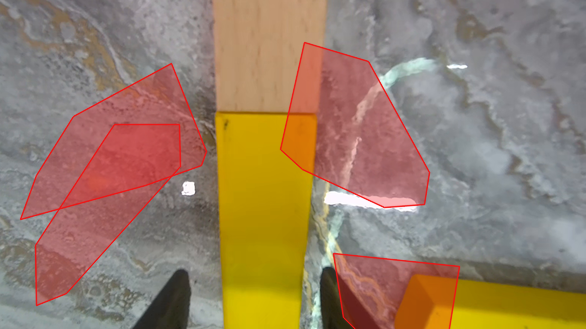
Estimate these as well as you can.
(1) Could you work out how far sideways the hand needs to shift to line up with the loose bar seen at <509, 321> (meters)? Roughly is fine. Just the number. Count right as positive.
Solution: 0.09
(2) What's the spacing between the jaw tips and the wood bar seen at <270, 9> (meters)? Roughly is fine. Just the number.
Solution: 0.09
